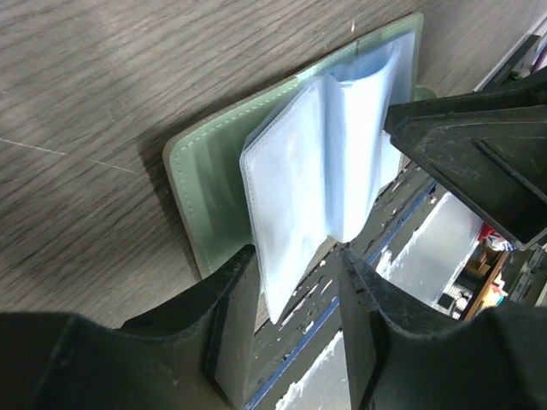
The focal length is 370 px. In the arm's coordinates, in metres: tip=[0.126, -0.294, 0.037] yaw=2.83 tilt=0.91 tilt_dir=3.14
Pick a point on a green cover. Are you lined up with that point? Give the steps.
Green cover: pixel (201, 154)
Where the gripper would land if lowered straight down: (274, 238)
Gap right in the image ≈ -0.023 m
Gap up in the image ≈ 0.047 m
Image right, in the arm's axes = (cos(yaw), sin(yaw)) = (cos(2.83), sin(2.83)) = (-0.952, 0.307)
Image up, in the arm's axes = (-sin(yaw), cos(yaw)) = (-0.307, -0.952)
Move = gap right × image right + gap up × image up = -0.023 × (-0.952, 0.307) + 0.047 × (-0.307, -0.952) = (0.007, -0.052) m
New position = tip + move = (0.126, -0.294) + (0.007, -0.052) = (0.133, -0.346) m
Length of the move = √(0.007² + (-0.052)²) = 0.052 m
Lined up (within 0.02 m)? 0.052 ≥ 0.02, so no
